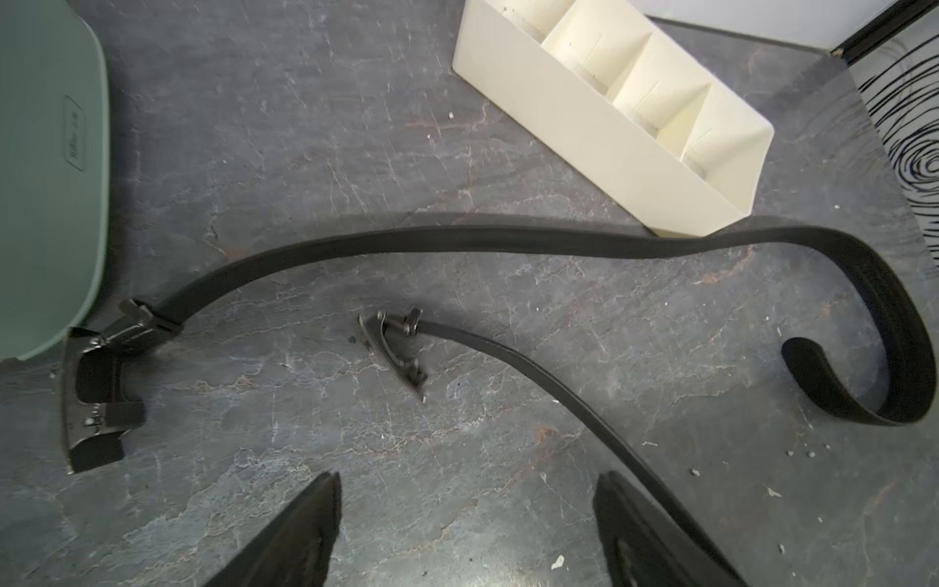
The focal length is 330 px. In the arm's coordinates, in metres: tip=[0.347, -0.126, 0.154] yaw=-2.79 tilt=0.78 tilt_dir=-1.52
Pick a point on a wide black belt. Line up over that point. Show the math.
Wide black belt: pixel (458, 236)
Spot straight below the gripper: (408, 430)
Offset right in the image ≈ 0.035 m
Offset up in the image ≈ 0.141 m
Image right, in the arm's axes = (cos(yaw), sin(yaw)) = (cos(-2.79), sin(-2.79)) = (-0.939, -0.344)
Image up, in the arm's axes = (-sin(yaw), cos(yaw)) = (0.344, -0.939)
Move = offset right · image right + offset up · image up = 0.035 · (-0.939, -0.344) + 0.141 · (0.344, -0.939) = (0.016, -0.144) m
Target = tip + move = (0.347, -0.126) + (0.016, -0.144) = (0.363, -0.270) m
Distance to move = √(0.016² + (-0.144)²) = 0.145 m
Already lined up (within 0.02 m)? 0.145 ≥ 0.02, so no
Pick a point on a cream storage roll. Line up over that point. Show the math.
Cream storage roll: pixel (585, 133)
Spot straight below the gripper: (408, 430)
Offset right in the image ≈ 0.141 m
Offset up in the image ≈ 0.231 m
Image right, in the arm's axes = (cos(yaw), sin(yaw)) = (cos(-2.79), sin(-2.79)) = (-0.939, -0.344)
Image up, in the arm's axes = (-sin(yaw), cos(yaw)) = (0.344, -0.939)
Move = offset right · image right + offset up · image up = 0.141 · (-0.939, -0.344) + 0.231 · (0.344, -0.939) = (-0.053, -0.265) m
Target = tip + move = (0.347, -0.126) + (-0.053, -0.265) = (0.294, -0.391) m
Distance to move = √((-0.053)² + (-0.265)²) = 0.270 m
Already lined up (within 0.02 m)? 0.270 ≥ 0.02, so no
